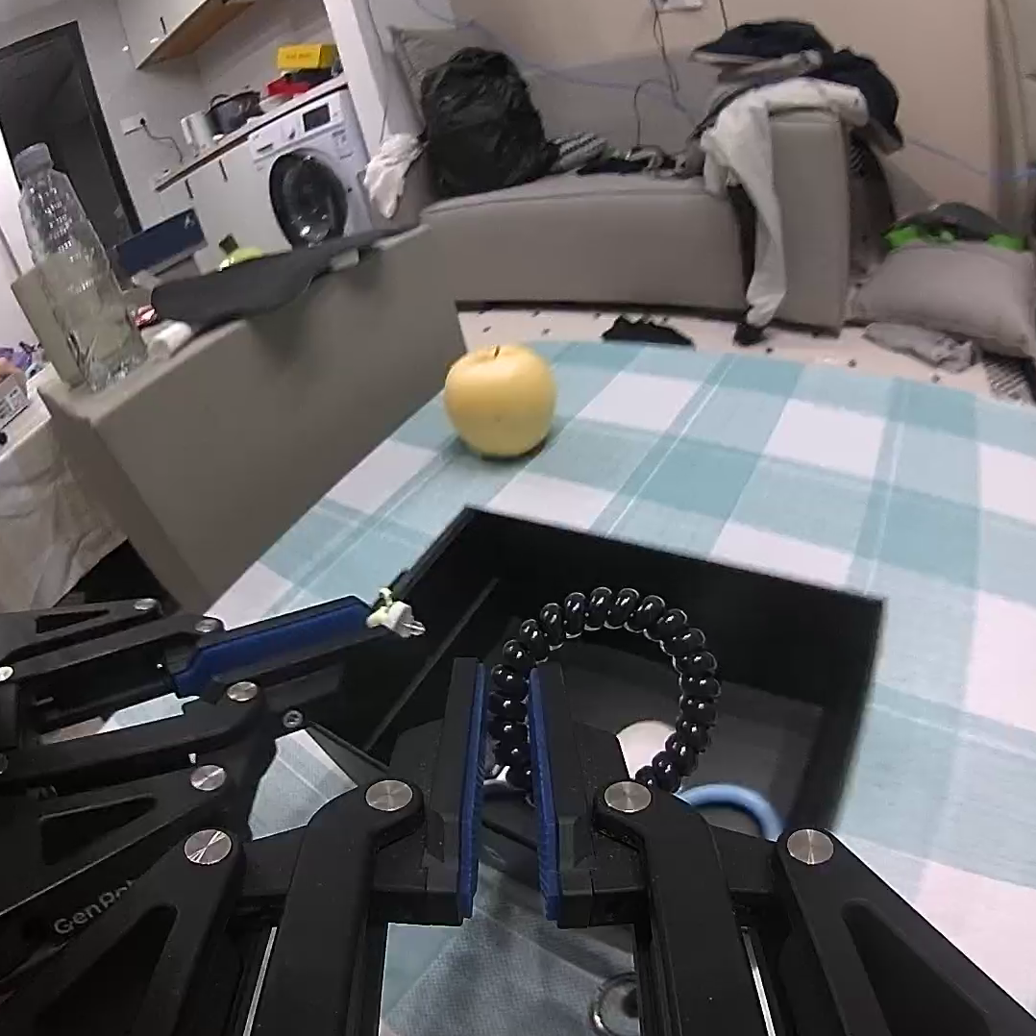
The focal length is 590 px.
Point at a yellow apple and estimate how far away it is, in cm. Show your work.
Position in the image: (499, 390)
Edges: (445, 401), (555, 401)
Size in the image = 555 − 445 = 110 px
Real size ≈ 7.1 cm
Distance from the camera = focal length × real size / size in the image = 590 × 7.1 / 110 = 38.1 cm
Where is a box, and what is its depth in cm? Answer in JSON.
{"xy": [301, 52], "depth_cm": 157.7}
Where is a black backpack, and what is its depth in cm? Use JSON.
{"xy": [478, 109], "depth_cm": 130.8}
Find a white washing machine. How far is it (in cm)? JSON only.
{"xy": [307, 157], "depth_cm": 173.4}
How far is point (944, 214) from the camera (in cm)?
105.2
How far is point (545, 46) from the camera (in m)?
1.52
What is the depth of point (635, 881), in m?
0.07
